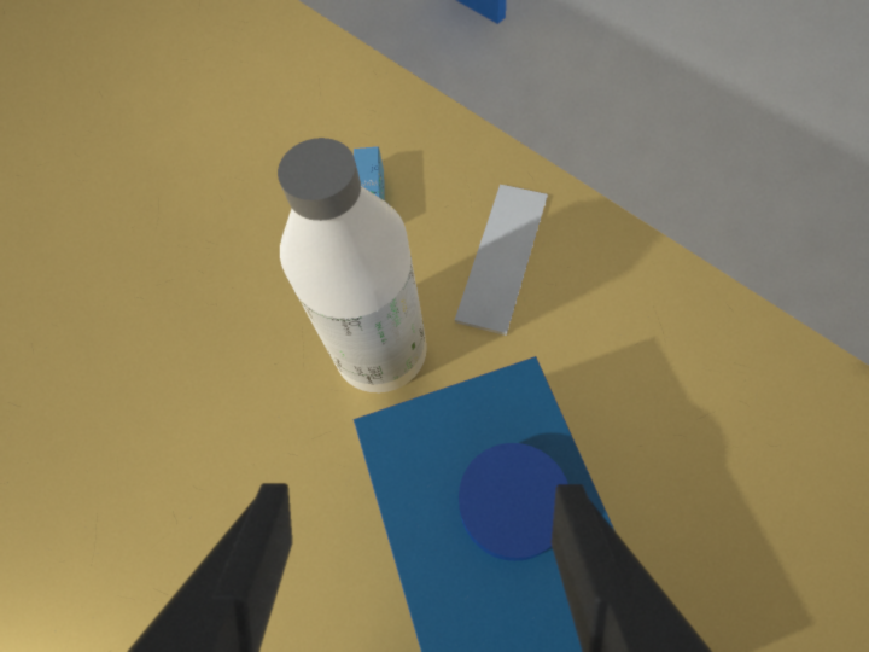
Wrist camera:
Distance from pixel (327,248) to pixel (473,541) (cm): 14
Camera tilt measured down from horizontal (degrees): 64
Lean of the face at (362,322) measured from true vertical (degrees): 0
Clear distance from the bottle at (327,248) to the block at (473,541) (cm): 3
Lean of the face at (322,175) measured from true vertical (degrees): 90
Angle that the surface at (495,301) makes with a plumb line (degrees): 90
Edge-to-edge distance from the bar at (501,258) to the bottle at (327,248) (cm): 2
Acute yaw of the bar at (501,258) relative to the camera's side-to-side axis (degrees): 72
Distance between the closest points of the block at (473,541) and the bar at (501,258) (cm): 4
